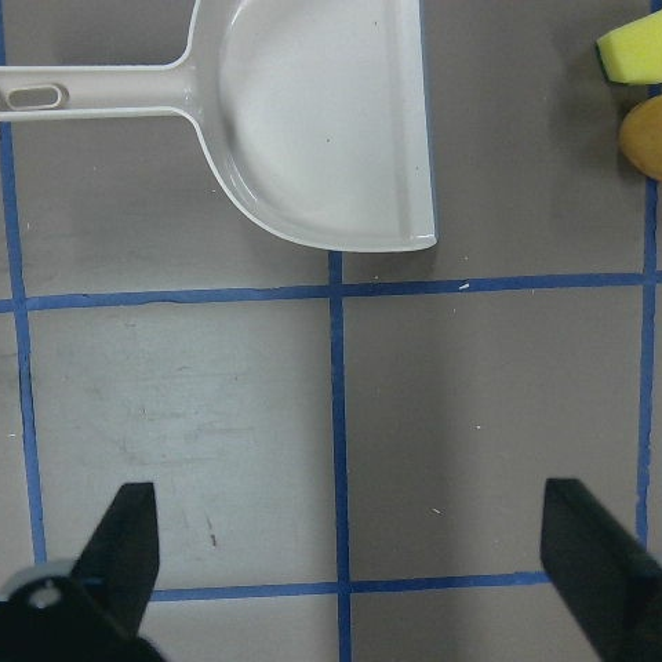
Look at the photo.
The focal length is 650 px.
In this image, the depth of the dustpan at (322, 123) is roughly 18 in.
In image space, the end effector points at the dustpan at (322, 123) after moving up.
